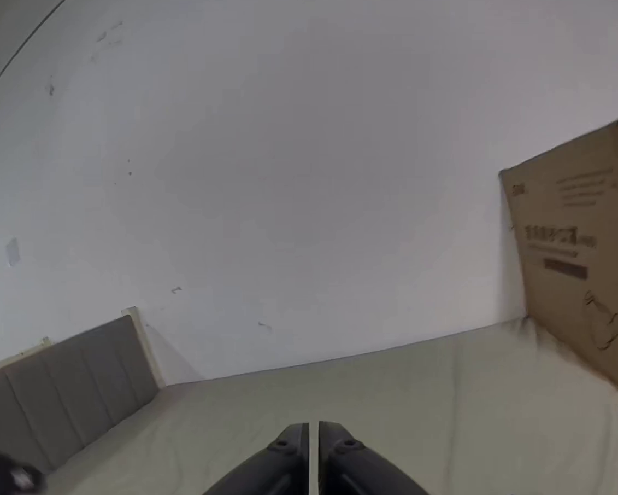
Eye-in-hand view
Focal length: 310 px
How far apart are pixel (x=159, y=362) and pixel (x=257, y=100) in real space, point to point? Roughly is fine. 1158 mm
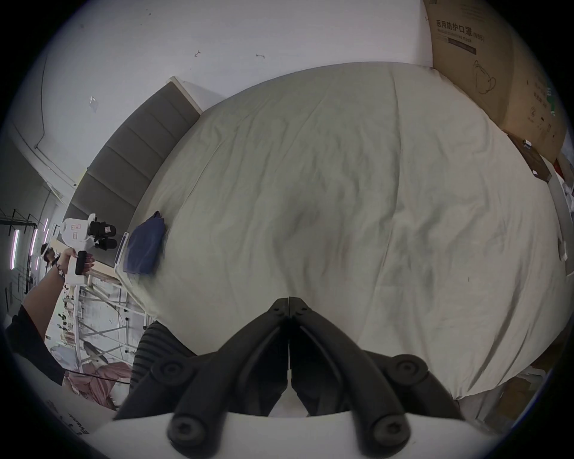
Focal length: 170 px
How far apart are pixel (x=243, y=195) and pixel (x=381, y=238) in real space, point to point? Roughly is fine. 252 mm
